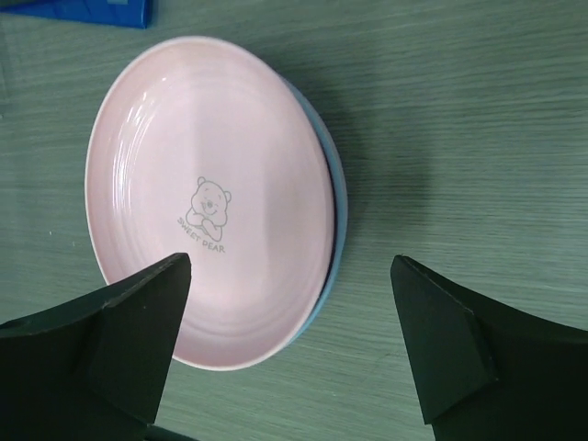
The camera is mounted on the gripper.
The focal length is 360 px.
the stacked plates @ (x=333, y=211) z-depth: 192 millimetres
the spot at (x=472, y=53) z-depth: 195 millimetres
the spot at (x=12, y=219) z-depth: 371 millimetres
